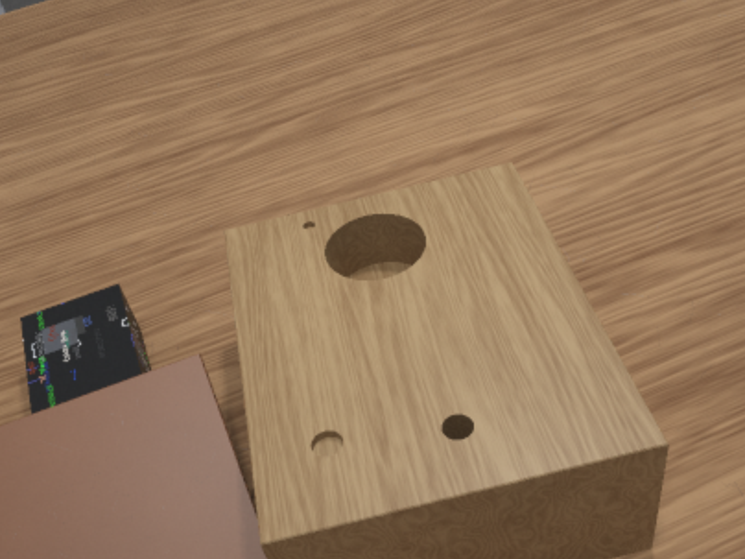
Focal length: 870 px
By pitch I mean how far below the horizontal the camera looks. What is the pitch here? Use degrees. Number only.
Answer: 41
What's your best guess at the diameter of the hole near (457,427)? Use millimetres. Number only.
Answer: 12
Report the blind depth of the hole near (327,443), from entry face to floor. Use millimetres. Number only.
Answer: 4
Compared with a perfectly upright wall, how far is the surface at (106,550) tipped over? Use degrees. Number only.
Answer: 67
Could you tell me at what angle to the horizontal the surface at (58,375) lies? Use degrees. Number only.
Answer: 0
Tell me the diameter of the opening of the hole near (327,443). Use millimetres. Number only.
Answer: 12
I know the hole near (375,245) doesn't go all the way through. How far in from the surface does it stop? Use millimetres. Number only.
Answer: 29
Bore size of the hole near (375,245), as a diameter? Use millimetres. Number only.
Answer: 45
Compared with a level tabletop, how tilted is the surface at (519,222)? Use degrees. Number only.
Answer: 0
